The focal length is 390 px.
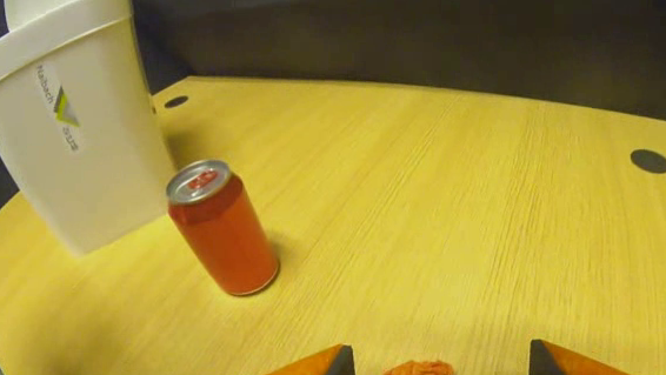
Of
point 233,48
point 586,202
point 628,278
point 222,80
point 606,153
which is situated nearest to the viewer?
point 628,278

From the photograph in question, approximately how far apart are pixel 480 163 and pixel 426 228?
0.125m

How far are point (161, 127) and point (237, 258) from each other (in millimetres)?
497

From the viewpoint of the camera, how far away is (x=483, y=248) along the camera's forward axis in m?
0.293

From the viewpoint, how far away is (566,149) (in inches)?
15.13

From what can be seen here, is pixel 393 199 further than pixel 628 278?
Yes

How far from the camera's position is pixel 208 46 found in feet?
2.352

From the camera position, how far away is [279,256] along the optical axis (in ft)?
1.088

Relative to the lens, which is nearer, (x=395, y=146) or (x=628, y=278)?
(x=628, y=278)

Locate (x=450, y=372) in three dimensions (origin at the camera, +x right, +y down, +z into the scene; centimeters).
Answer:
(6.6, 13.4, 20.4)

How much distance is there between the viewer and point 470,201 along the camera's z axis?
13.56 inches

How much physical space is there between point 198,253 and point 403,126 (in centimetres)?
32.7

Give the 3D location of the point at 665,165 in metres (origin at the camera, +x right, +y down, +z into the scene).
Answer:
(0.392, -0.032, 0.321)

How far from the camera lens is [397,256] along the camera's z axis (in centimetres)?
30.7

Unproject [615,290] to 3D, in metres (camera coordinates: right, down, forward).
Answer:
(0.213, 0.096, 0.220)

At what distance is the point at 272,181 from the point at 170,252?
148 mm

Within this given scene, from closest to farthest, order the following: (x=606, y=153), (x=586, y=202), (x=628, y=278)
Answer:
(x=628, y=278) → (x=586, y=202) → (x=606, y=153)

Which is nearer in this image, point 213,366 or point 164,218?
point 213,366

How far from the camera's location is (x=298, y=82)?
0.695 m

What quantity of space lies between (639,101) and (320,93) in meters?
0.516

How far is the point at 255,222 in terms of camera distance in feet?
0.927

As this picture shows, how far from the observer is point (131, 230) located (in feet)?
1.332

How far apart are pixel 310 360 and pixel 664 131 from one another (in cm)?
55.9
